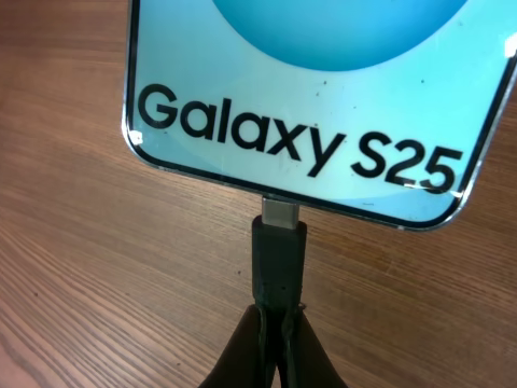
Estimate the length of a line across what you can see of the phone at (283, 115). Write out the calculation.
Actual span: about 7.0 cm
Edge pixels: (124, 115), (500, 115)
Apparent span = 500 - 124 = 376 px
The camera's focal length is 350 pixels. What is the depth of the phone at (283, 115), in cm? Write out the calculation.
Distance from the camera = focal length * actual span / apparent span = 350 * 7.0 / 376 = 6.5 cm
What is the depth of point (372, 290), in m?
0.277
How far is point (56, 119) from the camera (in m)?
0.448
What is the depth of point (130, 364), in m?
0.334
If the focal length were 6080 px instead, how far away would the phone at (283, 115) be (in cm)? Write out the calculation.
Distance from the camera = focal length * actual span / apparent span = 6080 * 7.0 / 376 = 113.2 cm
